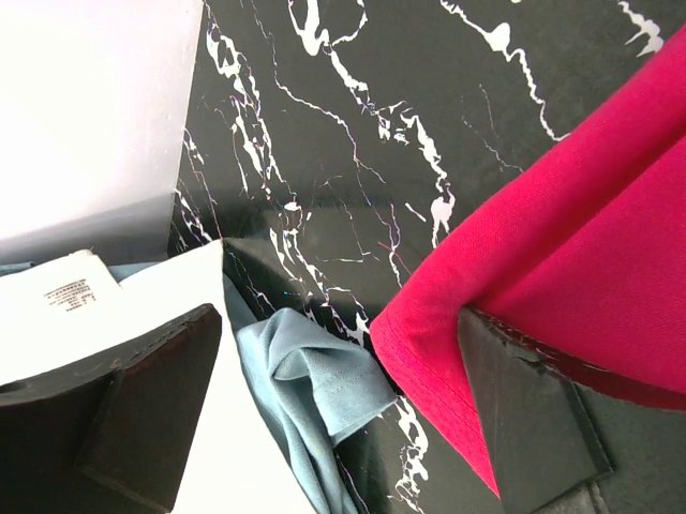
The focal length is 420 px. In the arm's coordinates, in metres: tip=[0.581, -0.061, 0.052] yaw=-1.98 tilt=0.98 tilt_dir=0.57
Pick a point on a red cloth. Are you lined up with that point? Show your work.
Red cloth: pixel (572, 256)
Where the gripper would land, going straight down: (411, 287)
Error right in the image ≈ 0.060 m
Error up in the image ≈ 0.033 m
Image right, in the arm's axes = (cos(yaw), sin(yaw)) = (cos(-1.98), sin(-1.98)) = (-0.398, -0.917)
Image up, in the arm's axes = (-sin(yaw), cos(yaw)) = (0.917, -0.398)
Move = error right × image right + error up × image up = 0.060 × (-0.398, -0.917) + 0.033 × (0.917, -0.398) = (0.006, -0.068) m
Goal = tip + move = (0.581, -0.061) + (0.006, -0.068) = (0.587, -0.129) m
Length of the move = √(0.006² + (-0.068)²) = 0.068 m
Lined up (within 0.02 m)? 0.068 ≥ 0.02, so no
